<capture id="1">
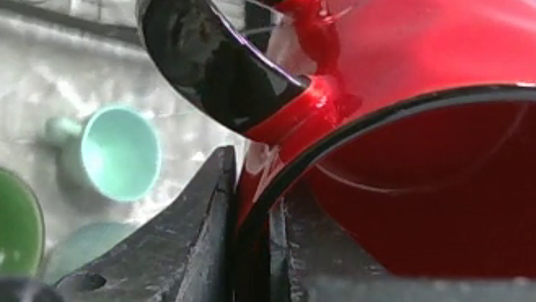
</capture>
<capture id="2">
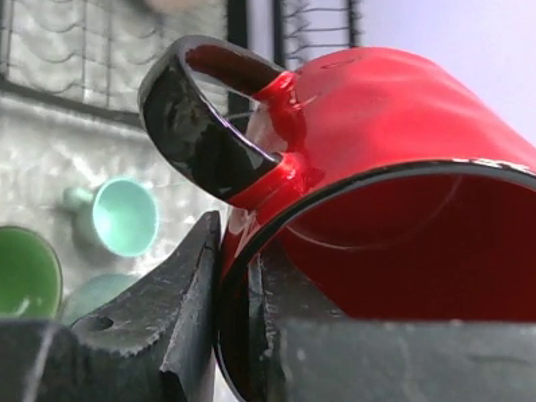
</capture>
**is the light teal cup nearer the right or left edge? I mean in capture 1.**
left

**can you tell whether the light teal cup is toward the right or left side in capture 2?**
left

